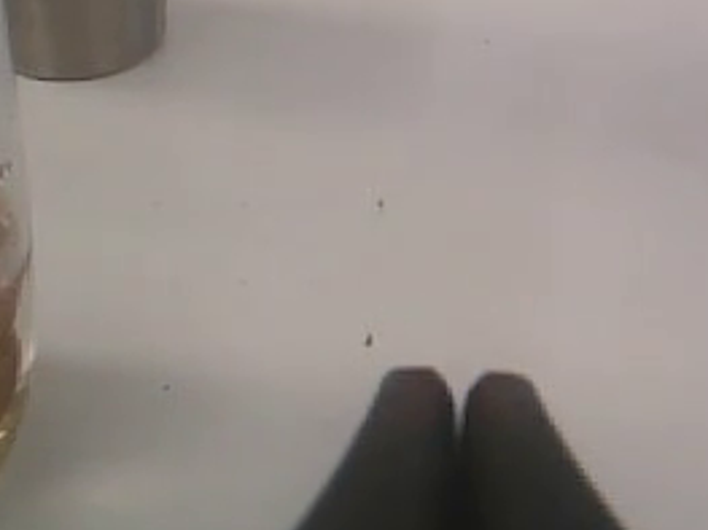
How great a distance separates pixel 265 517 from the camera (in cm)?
31.2

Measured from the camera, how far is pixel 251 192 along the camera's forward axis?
40.5cm

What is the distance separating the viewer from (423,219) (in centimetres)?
39.6

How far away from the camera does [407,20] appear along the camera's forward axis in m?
0.48

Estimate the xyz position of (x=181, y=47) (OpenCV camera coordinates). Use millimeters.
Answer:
(-60, -77, 466)

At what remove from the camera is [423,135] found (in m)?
0.43

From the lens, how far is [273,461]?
0.33 meters

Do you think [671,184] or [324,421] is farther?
[671,184]

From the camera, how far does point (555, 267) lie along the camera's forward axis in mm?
381

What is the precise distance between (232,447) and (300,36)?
0.19 m

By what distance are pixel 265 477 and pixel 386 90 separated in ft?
0.56

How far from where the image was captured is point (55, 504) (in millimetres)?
315

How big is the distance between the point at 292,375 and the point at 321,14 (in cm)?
18.5

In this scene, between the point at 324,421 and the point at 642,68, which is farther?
the point at 642,68

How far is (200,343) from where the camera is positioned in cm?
35.5

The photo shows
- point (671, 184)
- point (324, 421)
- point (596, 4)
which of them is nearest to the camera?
point (324, 421)

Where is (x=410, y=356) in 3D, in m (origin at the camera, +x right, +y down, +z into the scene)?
(0.015, 0.024, 0.352)

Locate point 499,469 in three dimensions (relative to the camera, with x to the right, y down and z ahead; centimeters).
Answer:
(1.1, 1.5, 9.8)

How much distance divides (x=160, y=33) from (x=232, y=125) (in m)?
0.06

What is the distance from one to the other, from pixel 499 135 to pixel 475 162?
0.02 m

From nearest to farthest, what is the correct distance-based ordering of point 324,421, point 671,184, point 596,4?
point 324,421 → point 671,184 → point 596,4

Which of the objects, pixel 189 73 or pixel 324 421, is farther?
pixel 189 73

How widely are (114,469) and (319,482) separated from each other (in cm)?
4.8
